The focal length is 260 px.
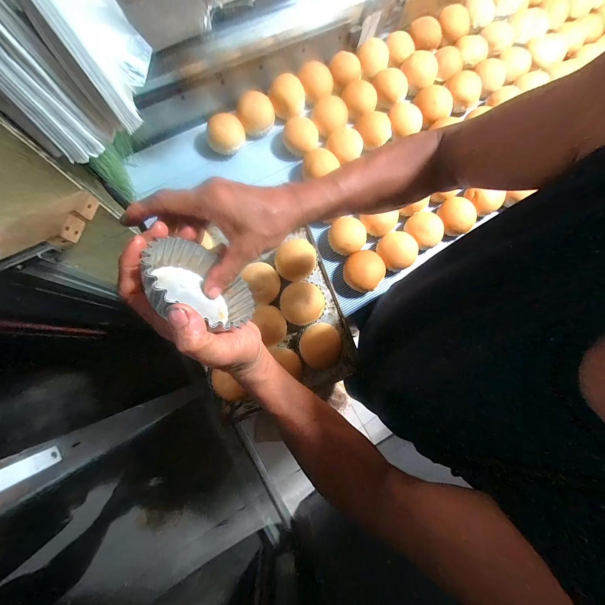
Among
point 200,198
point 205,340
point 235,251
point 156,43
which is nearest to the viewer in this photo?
point 205,340

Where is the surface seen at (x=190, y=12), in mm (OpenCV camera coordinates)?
(-207, -535, 479)

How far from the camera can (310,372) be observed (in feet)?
1.876

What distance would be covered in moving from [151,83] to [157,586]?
1.635 metres

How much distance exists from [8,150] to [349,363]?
0.640m

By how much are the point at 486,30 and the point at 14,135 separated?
107.4 cm

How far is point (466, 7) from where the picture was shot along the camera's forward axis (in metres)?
0.703

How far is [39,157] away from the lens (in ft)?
1.183

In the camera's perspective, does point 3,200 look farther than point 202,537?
No

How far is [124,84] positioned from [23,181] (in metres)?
0.203

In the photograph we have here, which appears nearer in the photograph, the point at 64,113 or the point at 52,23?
the point at 52,23

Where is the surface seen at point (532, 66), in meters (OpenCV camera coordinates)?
(0.611, -0.629, 0.690)

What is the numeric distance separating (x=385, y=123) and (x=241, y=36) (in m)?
0.375

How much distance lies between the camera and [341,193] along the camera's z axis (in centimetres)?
28.1

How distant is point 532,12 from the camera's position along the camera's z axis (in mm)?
724

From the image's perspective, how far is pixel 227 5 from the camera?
0.506 m

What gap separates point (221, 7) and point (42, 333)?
2.770 ft

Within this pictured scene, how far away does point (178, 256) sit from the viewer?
9.69 inches

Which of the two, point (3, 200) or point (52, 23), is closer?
point (52, 23)

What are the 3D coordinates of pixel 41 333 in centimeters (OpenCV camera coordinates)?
(-66.7, 7.9, 66.2)

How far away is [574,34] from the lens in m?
0.739

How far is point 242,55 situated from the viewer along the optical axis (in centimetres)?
58.0

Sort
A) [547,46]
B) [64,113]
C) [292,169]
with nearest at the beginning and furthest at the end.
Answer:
[64,113], [292,169], [547,46]
